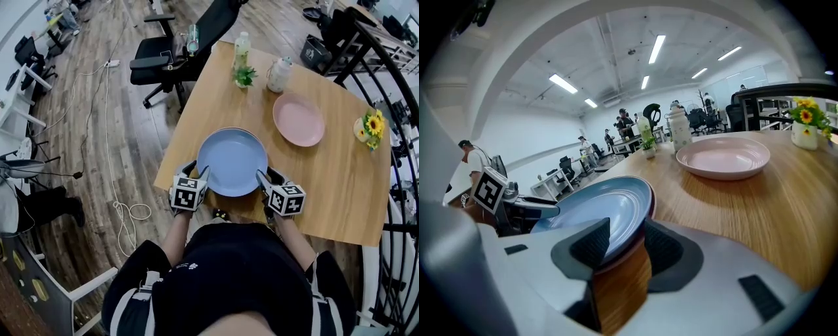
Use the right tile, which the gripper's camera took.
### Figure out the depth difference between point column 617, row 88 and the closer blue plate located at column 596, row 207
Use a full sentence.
The distance from the camera to point column 617, row 88 exceeds that to the blue plate located at column 596, row 207 by 4.14 m.

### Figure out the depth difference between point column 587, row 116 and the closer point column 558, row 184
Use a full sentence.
The distance from the camera to point column 587, row 116 exceeds that to point column 558, row 184 by 2.34 m.

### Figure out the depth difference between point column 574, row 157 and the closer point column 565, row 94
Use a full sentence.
The distance from the camera to point column 574, row 157 exceeds that to point column 565, row 94 by 1.22 m.

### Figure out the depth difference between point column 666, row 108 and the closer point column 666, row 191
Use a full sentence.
The distance from the camera to point column 666, row 108 exceeds that to point column 666, row 191 by 4.71 m.

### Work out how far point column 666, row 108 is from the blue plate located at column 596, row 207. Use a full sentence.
The estimated distance from the blue plate located at column 596, row 207 to point column 666, row 108 is 6.39 m.

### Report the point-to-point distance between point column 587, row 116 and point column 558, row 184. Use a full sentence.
distance from point column 587, row 116 to point column 558, row 184 is roughly 4.40 m

